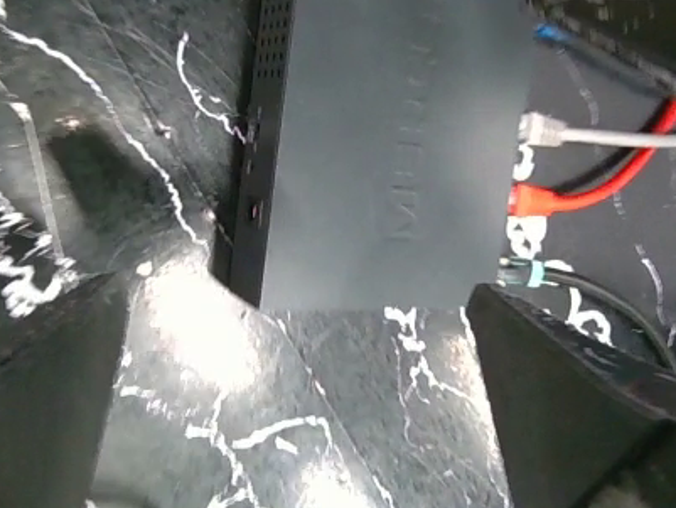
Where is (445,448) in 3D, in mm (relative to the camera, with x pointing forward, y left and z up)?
(293, -46, -84)

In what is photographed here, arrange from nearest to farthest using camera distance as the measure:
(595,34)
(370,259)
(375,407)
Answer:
(595,34) < (370,259) < (375,407)

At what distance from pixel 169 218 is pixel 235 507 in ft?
0.36

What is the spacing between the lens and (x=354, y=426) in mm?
264

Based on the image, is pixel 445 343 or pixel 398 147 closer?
pixel 398 147

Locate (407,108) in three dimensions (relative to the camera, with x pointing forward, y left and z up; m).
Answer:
(0.218, -0.023, 0.048)

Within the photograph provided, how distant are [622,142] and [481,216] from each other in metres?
0.10

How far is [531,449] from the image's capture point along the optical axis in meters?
0.12

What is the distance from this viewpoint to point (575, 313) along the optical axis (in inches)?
12.57

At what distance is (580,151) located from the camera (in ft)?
0.98

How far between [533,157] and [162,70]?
164mm

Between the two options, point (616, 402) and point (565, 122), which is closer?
point (616, 402)

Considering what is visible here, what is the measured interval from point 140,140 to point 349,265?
7.8cm

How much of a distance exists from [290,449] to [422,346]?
2.64 inches

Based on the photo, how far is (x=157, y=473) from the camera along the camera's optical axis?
22.5 cm

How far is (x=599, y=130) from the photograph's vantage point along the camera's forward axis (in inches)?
11.38

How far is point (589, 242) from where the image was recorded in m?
0.31

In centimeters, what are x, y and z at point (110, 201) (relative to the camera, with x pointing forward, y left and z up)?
(19.8, 7.0, 1.6)

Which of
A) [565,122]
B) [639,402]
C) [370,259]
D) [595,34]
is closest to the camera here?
[639,402]

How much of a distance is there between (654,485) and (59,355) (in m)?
0.09

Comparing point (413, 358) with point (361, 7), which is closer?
point (361, 7)

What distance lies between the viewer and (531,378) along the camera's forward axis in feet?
0.39

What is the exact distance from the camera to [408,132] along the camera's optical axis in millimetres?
220
